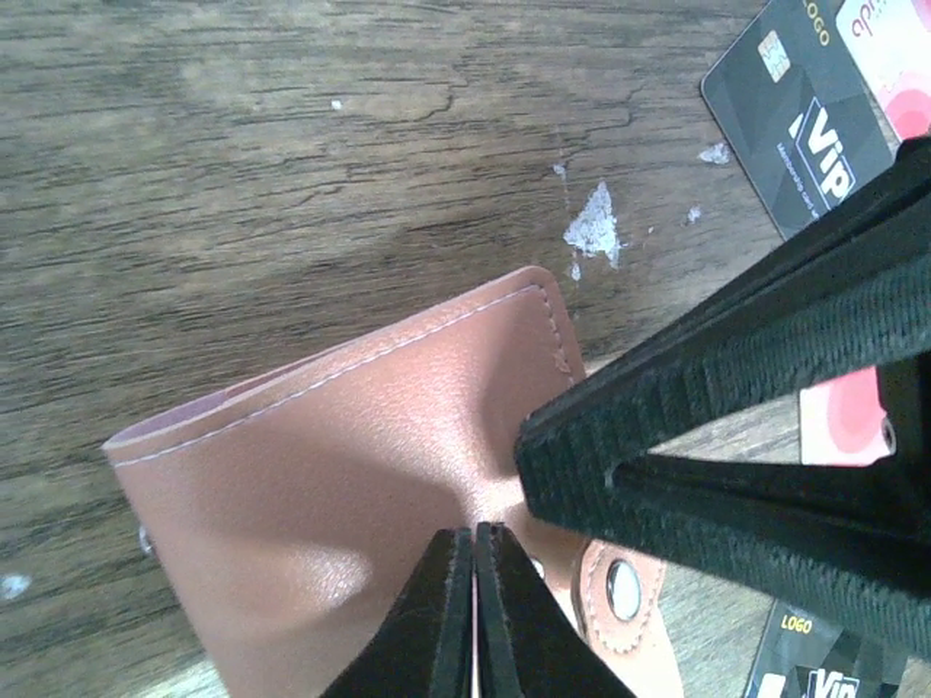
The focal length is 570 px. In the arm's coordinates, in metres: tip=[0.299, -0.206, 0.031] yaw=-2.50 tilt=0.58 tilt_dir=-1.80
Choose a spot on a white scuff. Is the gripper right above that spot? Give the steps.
White scuff: pixel (592, 231)
Where the gripper would land: (470, 558)
Offset right in the picture: about 0.041 m
Offset up in the picture: about 0.059 m
Picture right, in the arm's axes = (cos(yaw), sin(yaw)) = (cos(-2.50), sin(-2.50)) = (-0.801, -0.598)
Picture up, in the arm's axes = (-sin(yaw), cos(yaw)) = (0.598, -0.801)
Move = offset right * picture right + offset up * picture up = 0.041 * (-0.801, -0.598) + 0.059 * (0.598, -0.801) = (0.002, -0.072) m
Target = tip + move = (0.299, -0.206) + (0.002, -0.072) = (0.301, -0.278) m
Distance to move = sqrt(0.002^2 + (-0.072)^2) = 0.072 m
Lined up (within 0.02 m)? 0.072 >= 0.02, so no
